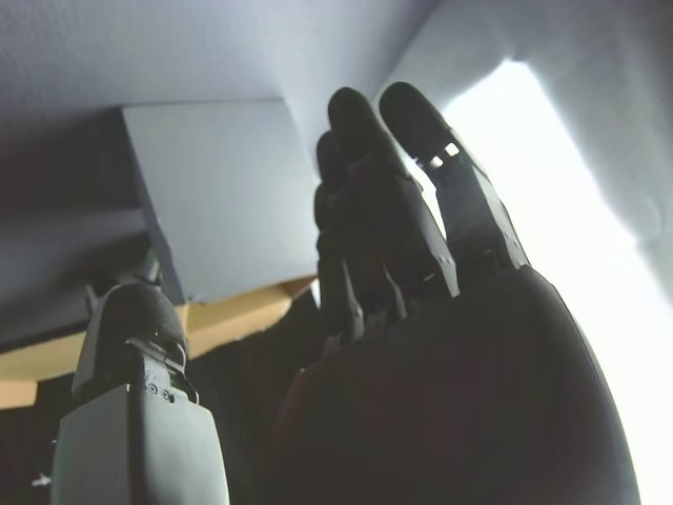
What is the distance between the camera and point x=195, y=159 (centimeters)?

I'd say 27.8 cm.

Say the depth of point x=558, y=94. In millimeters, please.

It's 227 mm away.

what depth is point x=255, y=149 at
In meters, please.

I'd estimate 0.306 m.

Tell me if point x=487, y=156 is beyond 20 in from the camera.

no

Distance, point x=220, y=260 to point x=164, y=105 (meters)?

Best guess: 0.141 m.

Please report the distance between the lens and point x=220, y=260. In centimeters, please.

Somewhere near 25.9 cm.

